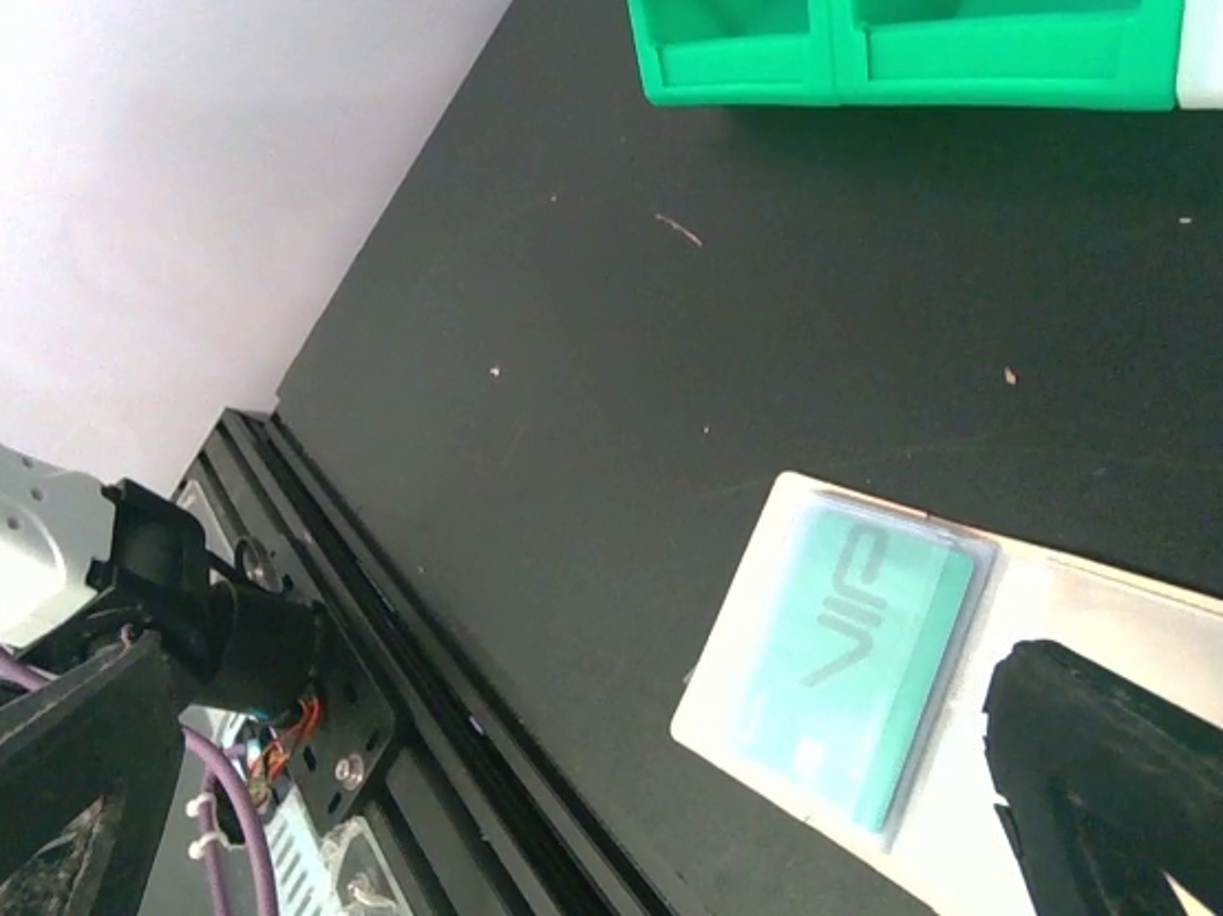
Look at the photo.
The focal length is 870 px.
| grip width for the teal credit card | 5.7cm |
| camera depth of the teal credit card | 27.3cm |
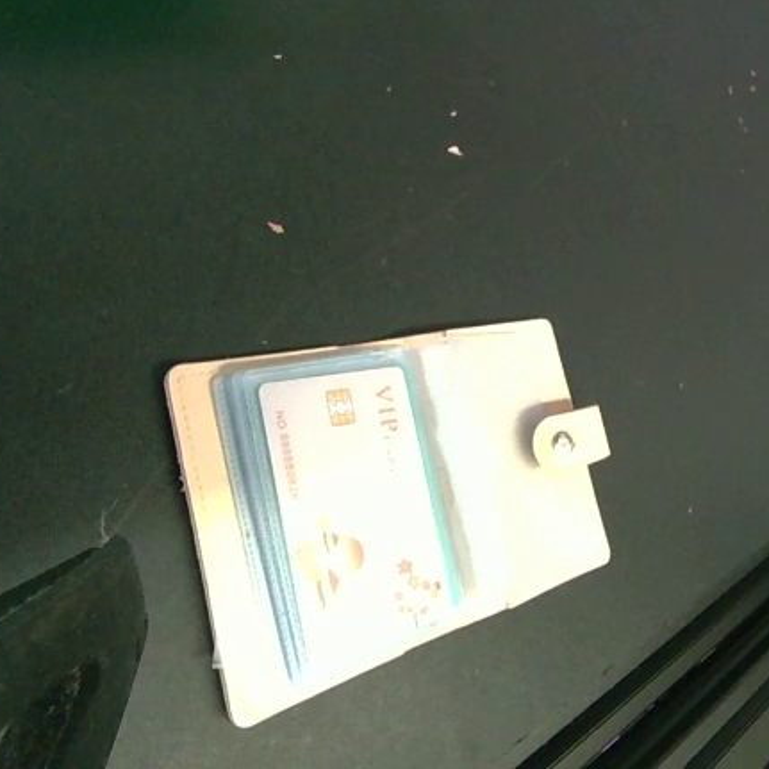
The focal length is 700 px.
| camera depth of the white credit card | 21.9cm |
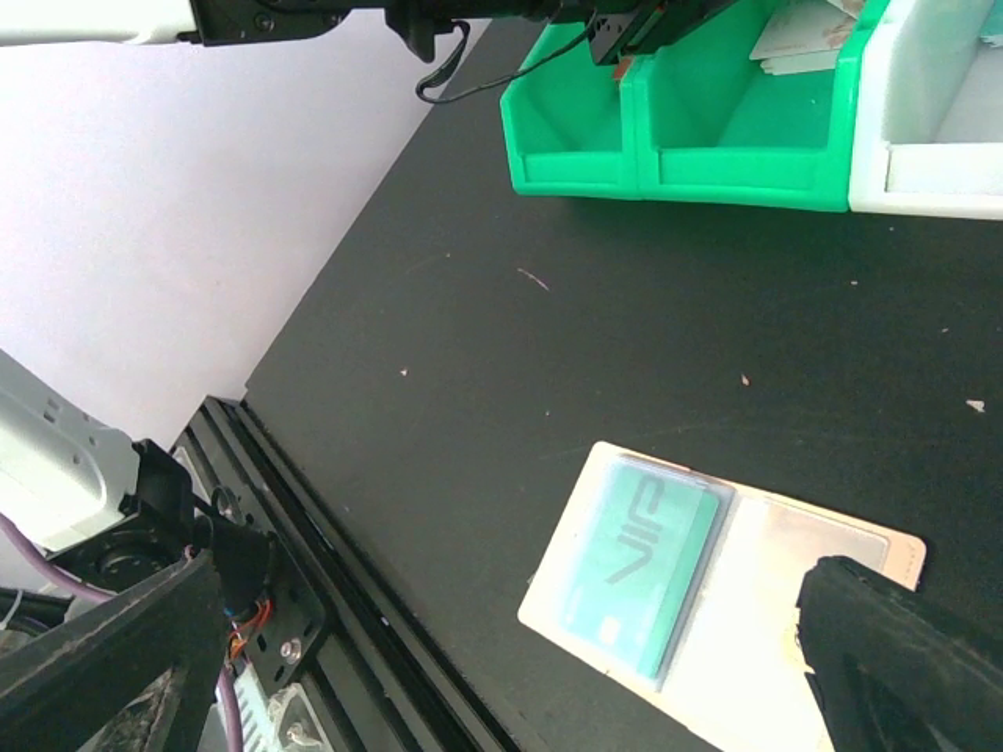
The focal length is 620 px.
| camera depth of the teal credit card at (x=652, y=524) | 29.3cm |
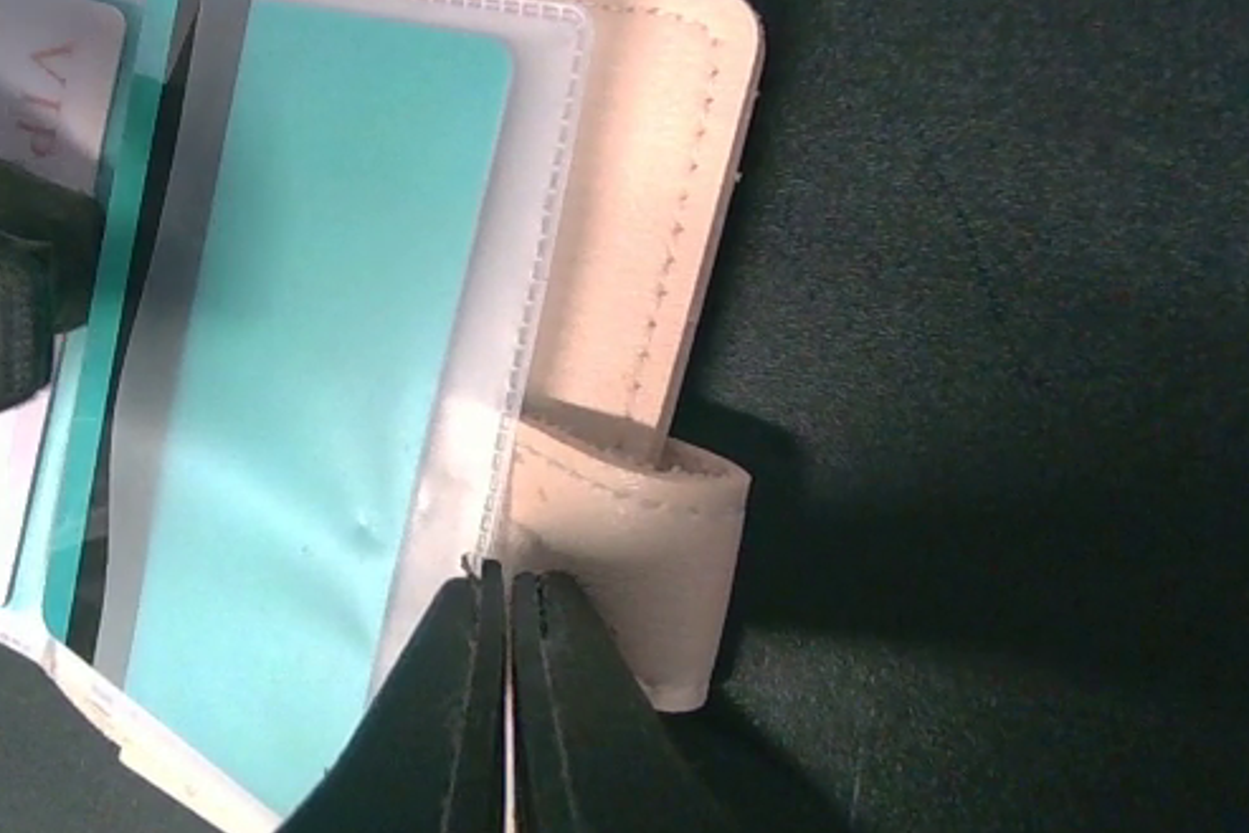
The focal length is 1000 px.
| camera depth of the teal credit card | 11.2cm |
